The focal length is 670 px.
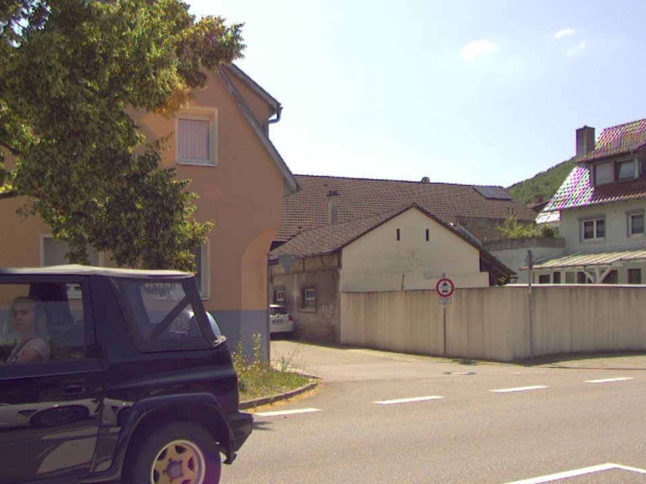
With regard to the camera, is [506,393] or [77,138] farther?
[506,393]

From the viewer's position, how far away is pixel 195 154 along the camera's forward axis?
17214 millimetres

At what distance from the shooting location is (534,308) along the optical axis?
2029 centimetres

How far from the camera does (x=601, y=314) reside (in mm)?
21643

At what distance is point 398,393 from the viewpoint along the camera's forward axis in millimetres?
10955

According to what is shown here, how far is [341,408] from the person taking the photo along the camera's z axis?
906cm

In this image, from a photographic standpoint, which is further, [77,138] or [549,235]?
[549,235]

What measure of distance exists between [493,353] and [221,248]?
8.49 m

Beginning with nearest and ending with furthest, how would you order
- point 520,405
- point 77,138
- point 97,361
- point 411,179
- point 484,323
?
point 97,361
point 77,138
point 520,405
point 484,323
point 411,179

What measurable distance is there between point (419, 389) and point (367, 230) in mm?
16657

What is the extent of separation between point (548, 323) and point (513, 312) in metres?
1.35

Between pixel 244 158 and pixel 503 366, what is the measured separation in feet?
26.3

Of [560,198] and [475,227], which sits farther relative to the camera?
[475,227]

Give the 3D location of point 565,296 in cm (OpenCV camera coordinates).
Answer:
(698, 158, 2093)

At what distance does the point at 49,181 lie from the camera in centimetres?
761

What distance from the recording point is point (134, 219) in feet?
31.5

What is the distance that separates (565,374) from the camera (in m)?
14.8

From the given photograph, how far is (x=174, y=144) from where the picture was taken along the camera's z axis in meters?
16.9

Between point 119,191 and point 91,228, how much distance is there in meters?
1.39

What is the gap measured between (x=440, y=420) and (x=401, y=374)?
5613mm

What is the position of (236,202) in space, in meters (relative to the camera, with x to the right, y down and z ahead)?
(-2.27, -0.99, 17.12)

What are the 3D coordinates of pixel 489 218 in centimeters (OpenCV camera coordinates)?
(1057, -141, 4578)

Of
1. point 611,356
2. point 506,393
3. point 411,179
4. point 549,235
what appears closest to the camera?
point 506,393
